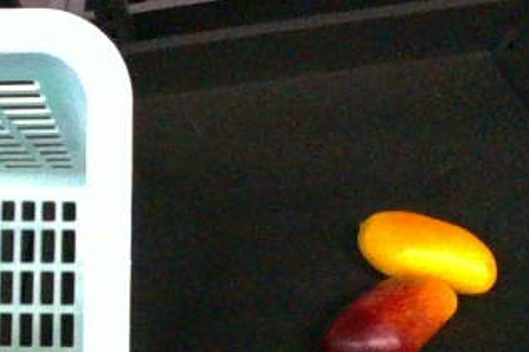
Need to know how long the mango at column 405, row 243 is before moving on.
11.6 cm
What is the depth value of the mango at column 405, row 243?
57.7 cm
